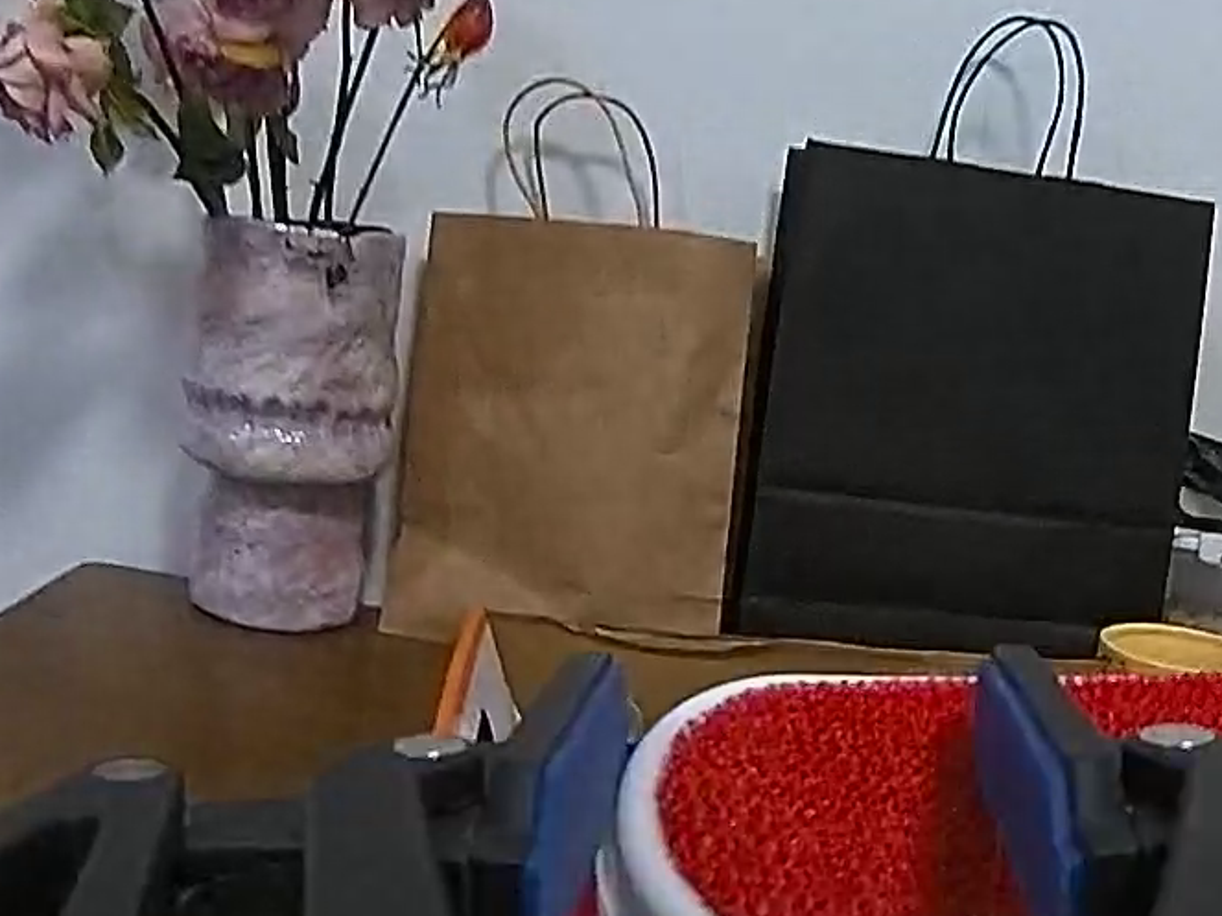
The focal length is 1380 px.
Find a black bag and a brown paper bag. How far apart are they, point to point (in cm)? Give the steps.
Black bag: pixel (975, 343), depth ~ 80.4 cm
Brown paper bag: pixel (575, 376), depth ~ 82.9 cm
Gap across the image ~ 24.0 cm
Depth gap = 82.9 - 80.4 = 2.5 cm
Straight-line distance = sqrt(gap across the image**2 + depth gap**2) = sqrt(24.0**2 + 2.5**2) = 24.1 cm
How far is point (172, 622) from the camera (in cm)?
75.5
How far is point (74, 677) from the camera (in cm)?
63.2
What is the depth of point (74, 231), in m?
0.85
